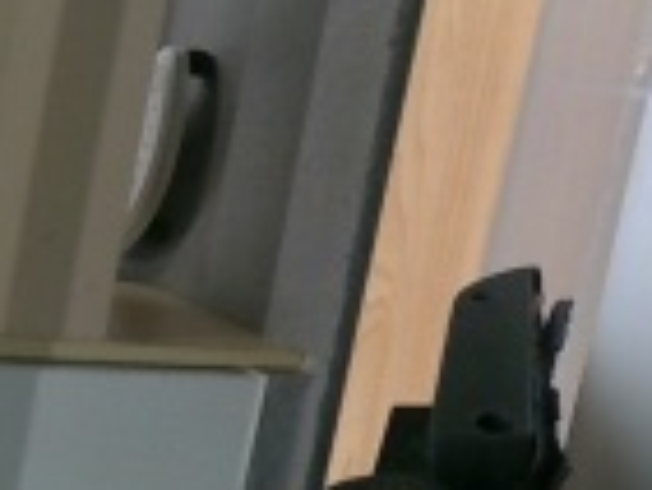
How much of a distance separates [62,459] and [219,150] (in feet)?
2.32

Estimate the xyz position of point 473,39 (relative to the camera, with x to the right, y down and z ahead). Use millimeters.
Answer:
(71, -98, 478)

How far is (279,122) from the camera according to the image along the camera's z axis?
1.79m

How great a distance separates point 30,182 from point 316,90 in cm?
50.9

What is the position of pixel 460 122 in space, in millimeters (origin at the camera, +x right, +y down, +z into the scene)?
(65, -58, 477)

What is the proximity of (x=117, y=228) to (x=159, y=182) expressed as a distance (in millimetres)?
495

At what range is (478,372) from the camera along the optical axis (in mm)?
90

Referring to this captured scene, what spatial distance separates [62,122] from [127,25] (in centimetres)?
15.5

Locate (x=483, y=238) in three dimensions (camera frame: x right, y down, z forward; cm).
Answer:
(7.2, -0.3, 45.4)

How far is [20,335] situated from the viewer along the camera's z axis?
1.42 meters

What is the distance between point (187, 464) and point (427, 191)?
1137mm

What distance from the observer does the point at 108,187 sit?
1445mm

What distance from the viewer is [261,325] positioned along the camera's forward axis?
1761 millimetres

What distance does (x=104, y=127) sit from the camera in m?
1.43

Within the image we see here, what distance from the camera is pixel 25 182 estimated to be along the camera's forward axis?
54.78 inches

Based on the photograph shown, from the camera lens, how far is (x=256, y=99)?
1.86 meters

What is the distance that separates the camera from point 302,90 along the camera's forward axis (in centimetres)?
174.3
